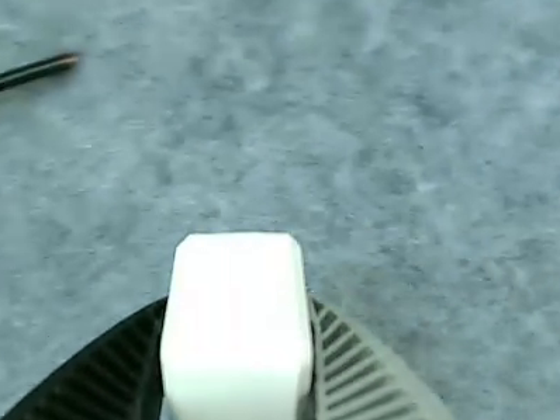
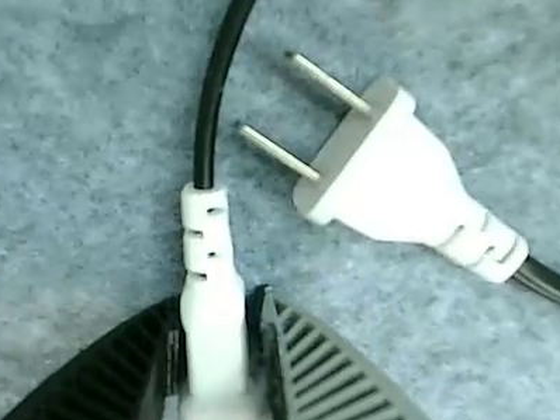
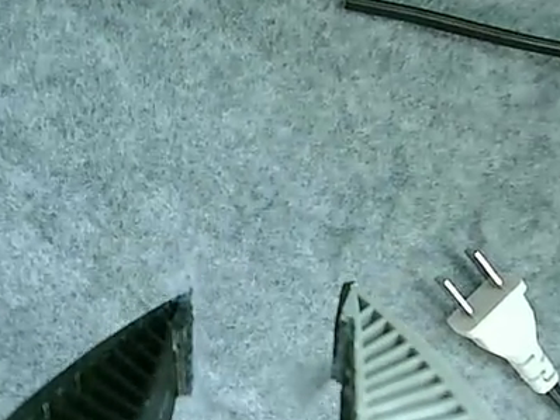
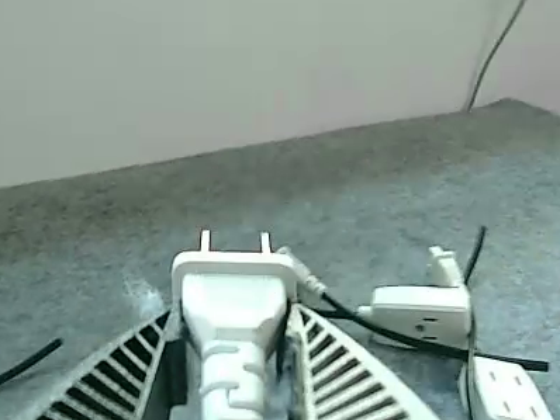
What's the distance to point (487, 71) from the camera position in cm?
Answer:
The camera is 68.9 cm from point (487, 71).
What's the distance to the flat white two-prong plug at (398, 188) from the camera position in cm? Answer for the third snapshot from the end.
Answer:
Its depth is about 11.0 cm.
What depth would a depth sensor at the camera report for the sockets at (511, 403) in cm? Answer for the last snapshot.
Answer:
29.0 cm from the camera.
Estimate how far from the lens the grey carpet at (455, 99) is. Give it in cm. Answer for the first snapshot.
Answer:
Around 14.0 cm.
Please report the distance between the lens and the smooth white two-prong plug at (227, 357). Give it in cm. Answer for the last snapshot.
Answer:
It's roughly 11.9 cm from the lens.
